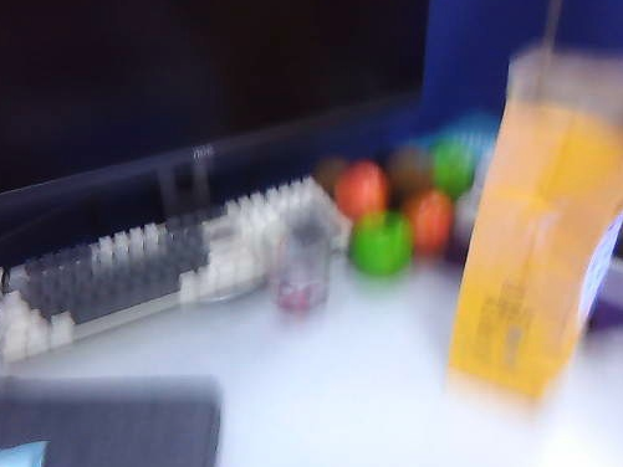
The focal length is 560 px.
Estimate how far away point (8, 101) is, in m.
0.505
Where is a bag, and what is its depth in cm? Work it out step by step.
Pixel: (546, 261)
Edges: (516, 402), (594, 58)
Apparent span = sqrt((594 - 516)^2 + (402 - 58)^2) = 353 px
Physical span ≈ 32.4 cm
Depth = focal length * physical span / apparent span = 560 * 32.4 / 353 = 51.4 cm
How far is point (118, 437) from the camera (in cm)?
51.0
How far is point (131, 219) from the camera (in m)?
0.789
